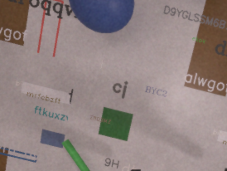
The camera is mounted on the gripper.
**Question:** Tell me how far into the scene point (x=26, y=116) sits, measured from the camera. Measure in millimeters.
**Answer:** 185

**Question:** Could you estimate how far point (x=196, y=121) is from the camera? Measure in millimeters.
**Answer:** 146

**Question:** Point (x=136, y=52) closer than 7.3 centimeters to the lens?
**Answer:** nope

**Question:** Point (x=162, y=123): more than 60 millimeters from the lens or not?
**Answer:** yep

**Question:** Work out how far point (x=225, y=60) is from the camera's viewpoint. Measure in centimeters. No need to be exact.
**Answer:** 14

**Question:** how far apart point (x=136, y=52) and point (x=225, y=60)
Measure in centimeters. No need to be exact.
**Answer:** 7

